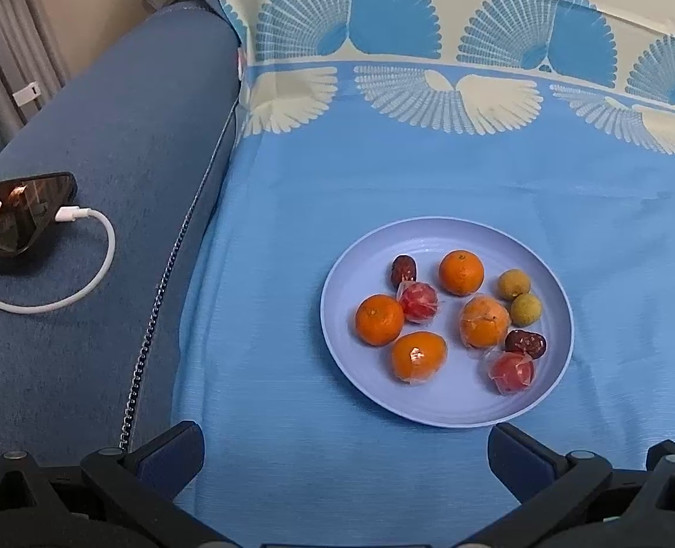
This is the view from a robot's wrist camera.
What is the distance between pixel column 47, row 42 and the pale blue plate at column 356, row 379, measured point to point?
Around 97.2 centimetres
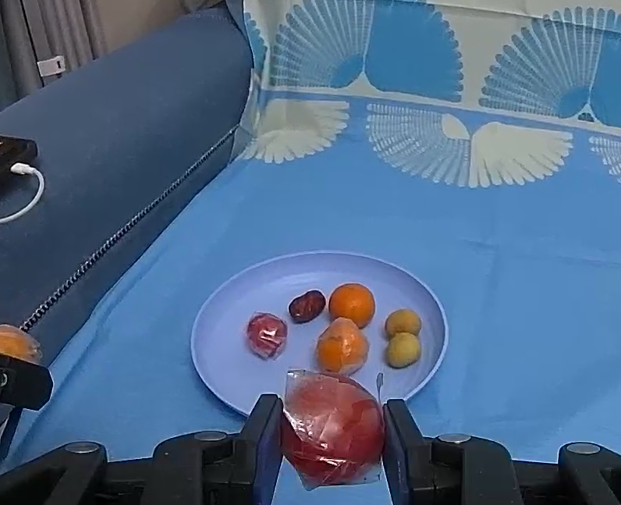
What is the distance between pixel column 455, row 164 and pixel column 363, row 186, measured point to point?
Around 11.9 centimetres
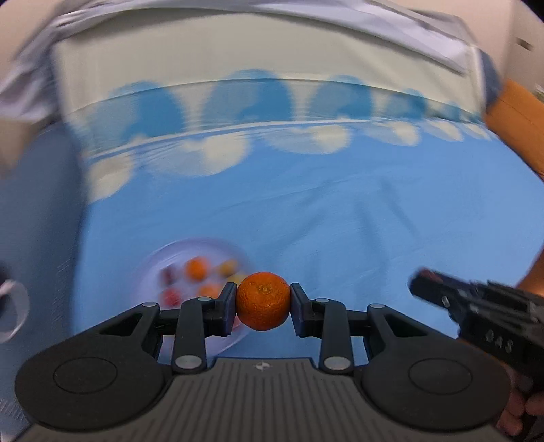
What is the distance between the plate at column 150, row 269 and pixel column 119, row 94, measured point to point?
Around 44.1 centimetres
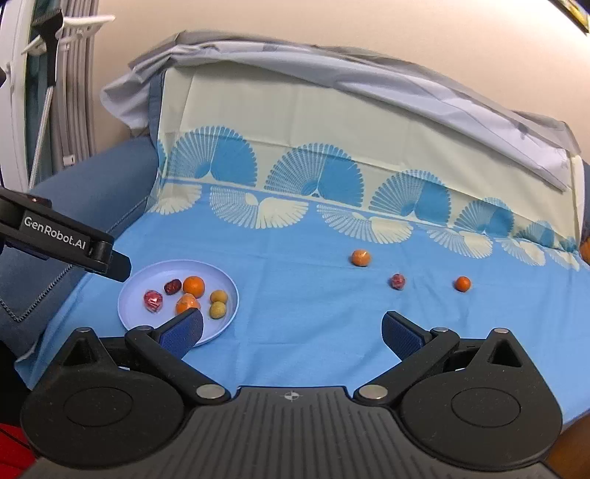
What is the distance between the small orange at column 462, row 284 and the pale blue plate at column 129, row 312, measured point to point?
Around 65.2 centimetres
